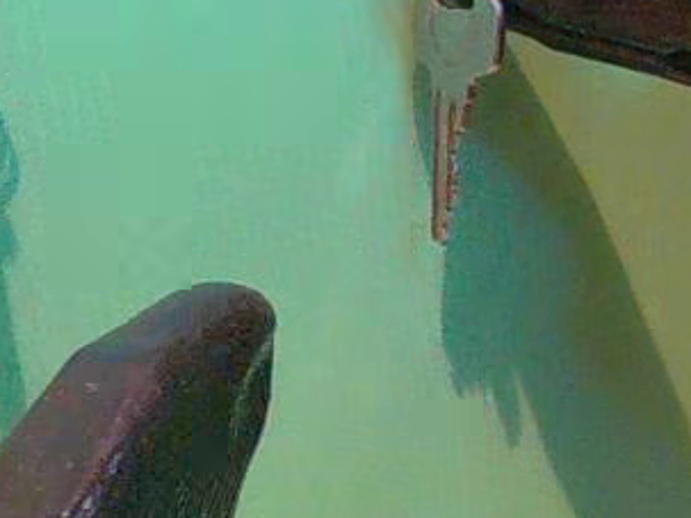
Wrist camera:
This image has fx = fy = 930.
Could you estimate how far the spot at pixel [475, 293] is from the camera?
Approximately 20.6 centimetres.
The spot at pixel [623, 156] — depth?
Close to 21.8 centimetres.
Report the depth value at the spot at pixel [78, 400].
7.5 centimetres, roughly.
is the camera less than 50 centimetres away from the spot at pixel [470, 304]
Yes
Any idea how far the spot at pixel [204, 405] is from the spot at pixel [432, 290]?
About 12.2 centimetres, straight-line.
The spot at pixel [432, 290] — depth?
Its depth is about 20.1 centimetres.
